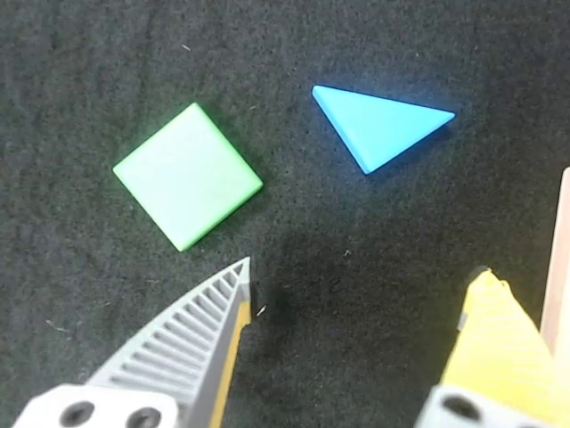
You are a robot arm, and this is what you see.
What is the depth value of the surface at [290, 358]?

0.140 m

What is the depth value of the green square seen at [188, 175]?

0.131 m

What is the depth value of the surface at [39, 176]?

0.141 m

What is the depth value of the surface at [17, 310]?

0.140 m

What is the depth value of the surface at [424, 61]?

0.143 m

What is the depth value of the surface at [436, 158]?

0.142 m

